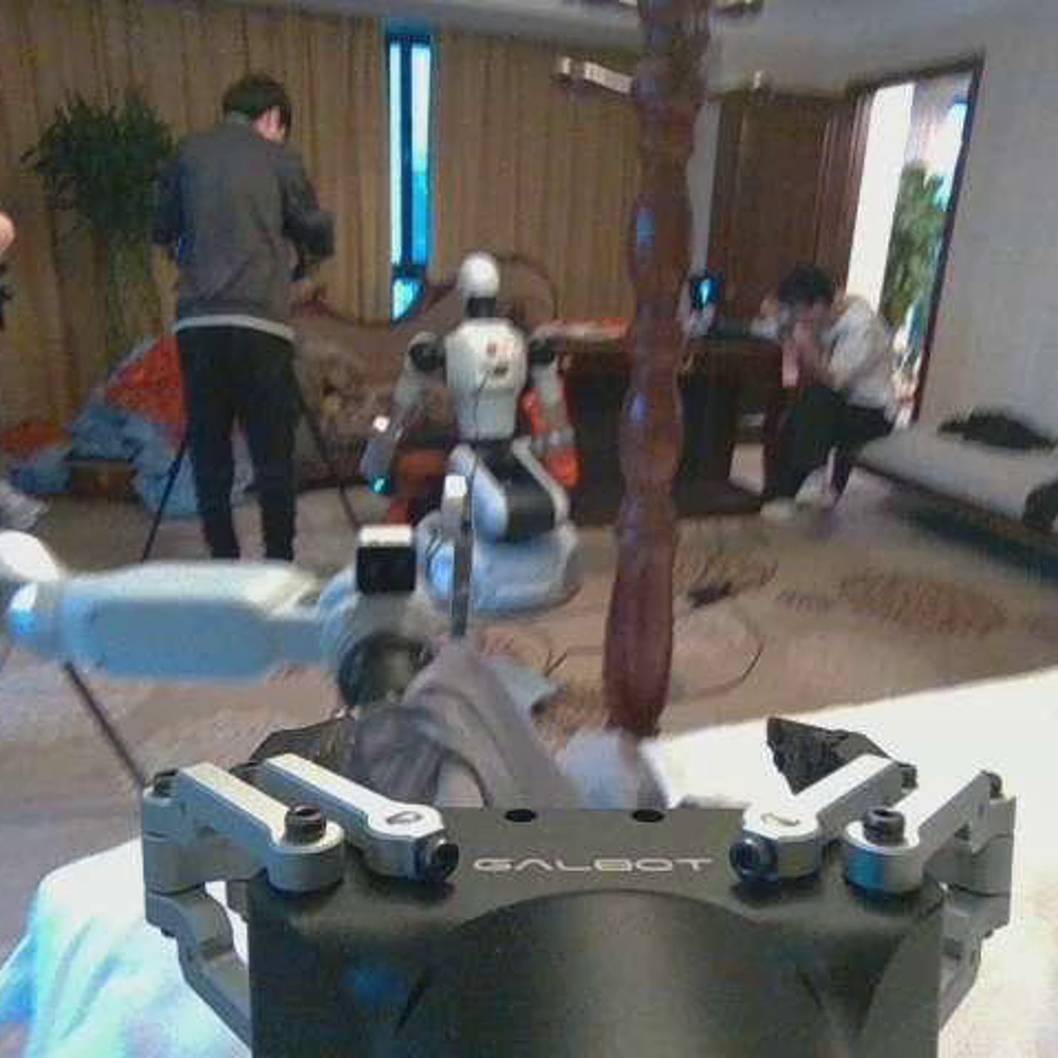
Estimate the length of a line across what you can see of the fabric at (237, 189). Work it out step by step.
True span ≈ 57.7 cm
Edges: (230, 314), (242, 119)
Span in pixels = √((242 - 230)² + (314 - 119)²) = 195 px
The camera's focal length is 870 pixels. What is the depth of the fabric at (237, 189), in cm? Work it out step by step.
Depth = focal length · true span / span in pixels = 870 · 57.7 / 195 = 257.4 cm
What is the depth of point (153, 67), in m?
4.231
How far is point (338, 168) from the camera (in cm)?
476.6
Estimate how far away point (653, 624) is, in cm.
114.3
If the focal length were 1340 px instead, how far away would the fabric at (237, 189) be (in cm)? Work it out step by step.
Depth = focal length · true span / span in pixels = 1340 · 57.7 / 195 = 396.5 cm
